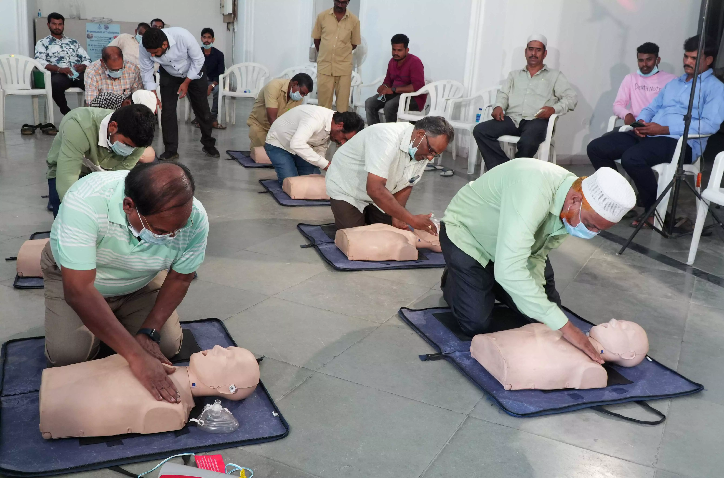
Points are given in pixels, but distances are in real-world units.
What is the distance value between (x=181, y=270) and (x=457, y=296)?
4.34 ft

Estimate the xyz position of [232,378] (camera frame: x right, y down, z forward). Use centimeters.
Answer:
(-46, 49, 217)

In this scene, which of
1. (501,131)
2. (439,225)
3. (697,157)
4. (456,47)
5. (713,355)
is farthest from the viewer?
(456,47)

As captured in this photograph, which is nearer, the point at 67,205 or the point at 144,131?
the point at 67,205

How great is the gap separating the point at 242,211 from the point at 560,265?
2354 millimetres

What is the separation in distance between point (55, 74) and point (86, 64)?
51cm

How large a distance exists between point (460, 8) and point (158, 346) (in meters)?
6.18

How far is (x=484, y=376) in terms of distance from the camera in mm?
2574

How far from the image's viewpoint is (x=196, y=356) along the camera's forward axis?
218 cm

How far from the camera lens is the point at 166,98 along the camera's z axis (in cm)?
623

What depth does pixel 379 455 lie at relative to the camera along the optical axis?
204cm

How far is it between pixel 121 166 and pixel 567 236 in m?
2.63

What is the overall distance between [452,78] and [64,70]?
475cm

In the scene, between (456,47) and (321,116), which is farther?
(456,47)

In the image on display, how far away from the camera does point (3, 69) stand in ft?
23.9

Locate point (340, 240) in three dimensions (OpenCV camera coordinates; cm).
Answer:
(-13, 1, 394)

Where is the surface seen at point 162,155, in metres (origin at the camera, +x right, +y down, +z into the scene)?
(-2.00, -0.84, 6.23)

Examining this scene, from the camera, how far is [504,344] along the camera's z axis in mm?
2518

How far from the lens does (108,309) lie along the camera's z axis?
6.64ft

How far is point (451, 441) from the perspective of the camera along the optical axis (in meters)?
2.15

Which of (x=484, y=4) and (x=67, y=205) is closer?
(x=67, y=205)

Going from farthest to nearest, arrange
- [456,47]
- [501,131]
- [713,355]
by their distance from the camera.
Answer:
[456,47] > [501,131] > [713,355]

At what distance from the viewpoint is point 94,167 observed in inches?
130
